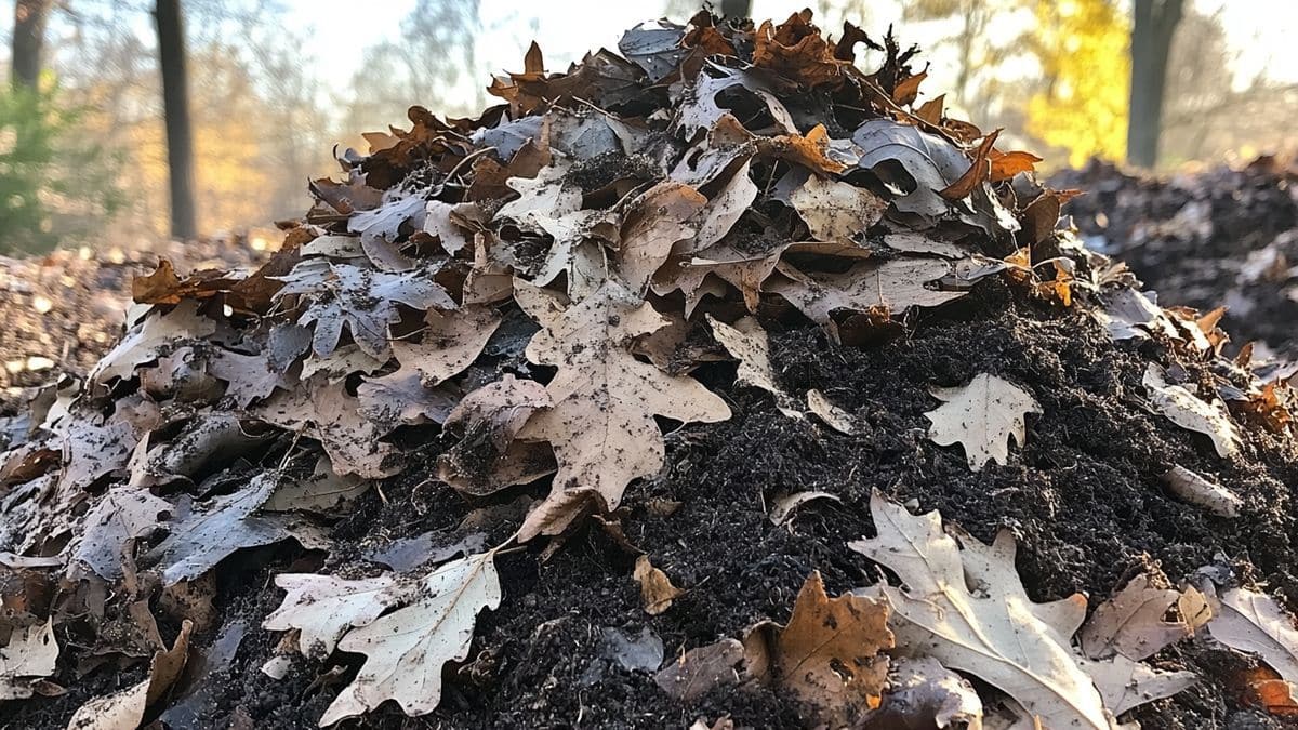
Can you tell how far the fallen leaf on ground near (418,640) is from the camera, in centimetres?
about 58.1 centimetres
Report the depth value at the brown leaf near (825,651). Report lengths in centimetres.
about 53.1 centimetres
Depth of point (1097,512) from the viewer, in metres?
about 0.646 metres
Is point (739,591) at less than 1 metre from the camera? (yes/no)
yes
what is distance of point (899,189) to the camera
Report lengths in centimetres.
about 81.3 centimetres
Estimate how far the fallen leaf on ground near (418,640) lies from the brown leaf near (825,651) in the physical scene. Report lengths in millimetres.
about 204 millimetres
